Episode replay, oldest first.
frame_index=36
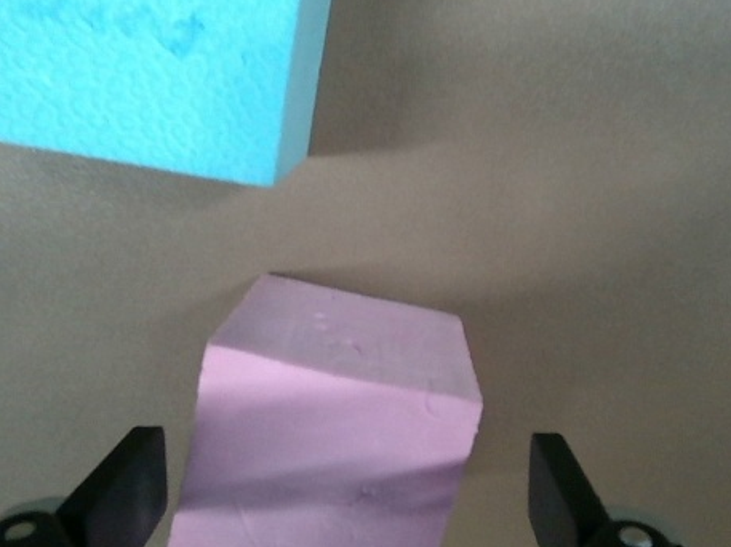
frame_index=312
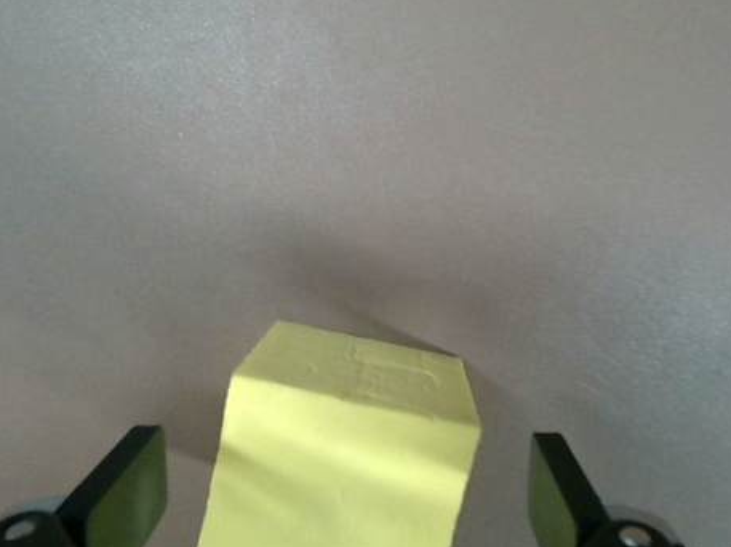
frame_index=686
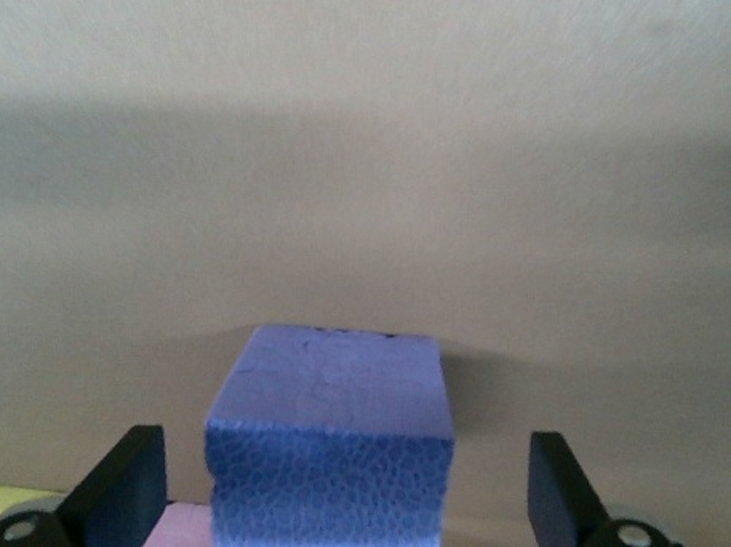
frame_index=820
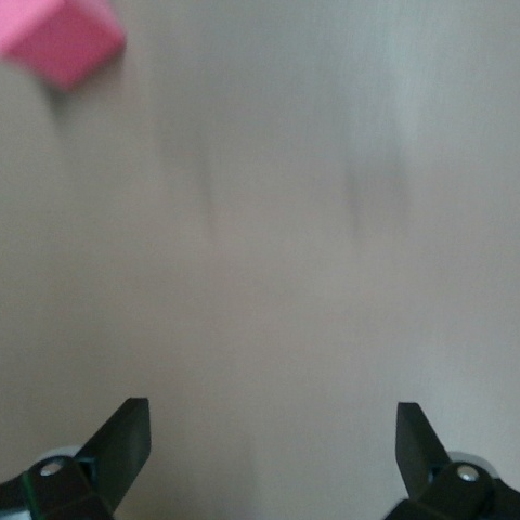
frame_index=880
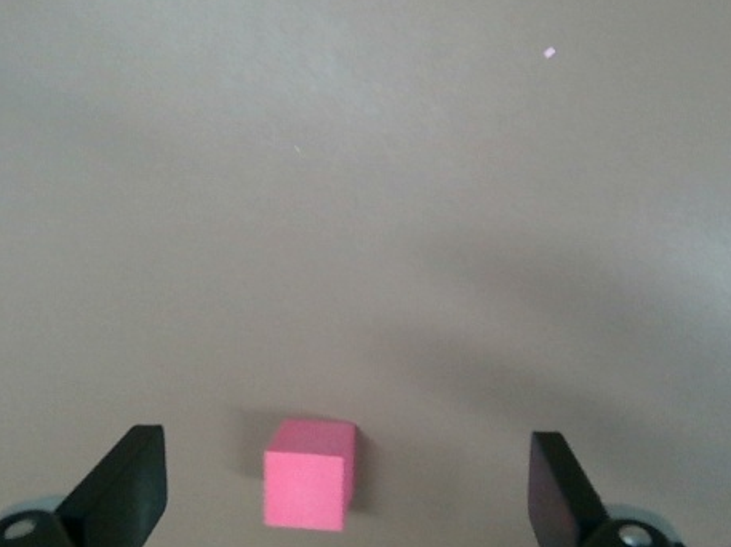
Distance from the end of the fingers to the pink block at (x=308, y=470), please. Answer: About 32.1 centimetres.
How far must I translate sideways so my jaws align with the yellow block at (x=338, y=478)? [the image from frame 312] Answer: Left by 0.2 centimetres.
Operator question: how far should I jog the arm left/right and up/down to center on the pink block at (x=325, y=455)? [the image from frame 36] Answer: Left by 0.4 centimetres; up by 1.3 centimetres.
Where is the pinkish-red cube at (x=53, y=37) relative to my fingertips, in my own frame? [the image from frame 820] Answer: Left by 13.9 centimetres; up by 19.1 centimetres; forward by 10.3 centimetres.
